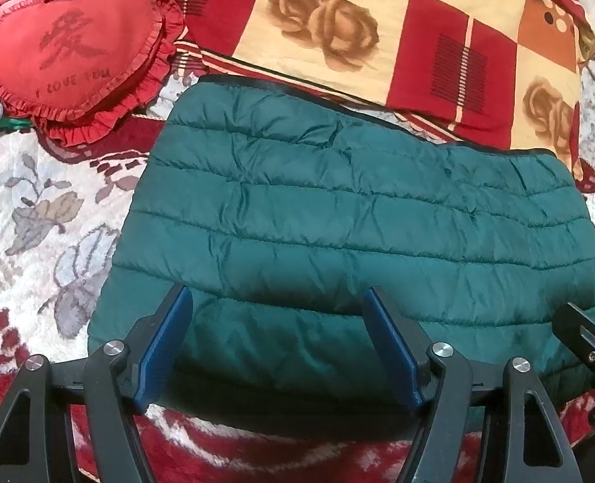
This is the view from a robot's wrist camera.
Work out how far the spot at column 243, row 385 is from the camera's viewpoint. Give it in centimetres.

13 cm

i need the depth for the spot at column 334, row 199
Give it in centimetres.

18 cm

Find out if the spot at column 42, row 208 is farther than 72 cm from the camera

No

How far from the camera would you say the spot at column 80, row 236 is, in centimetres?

26 cm

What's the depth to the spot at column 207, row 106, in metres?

0.21 m

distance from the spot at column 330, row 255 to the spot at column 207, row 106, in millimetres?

150 mm

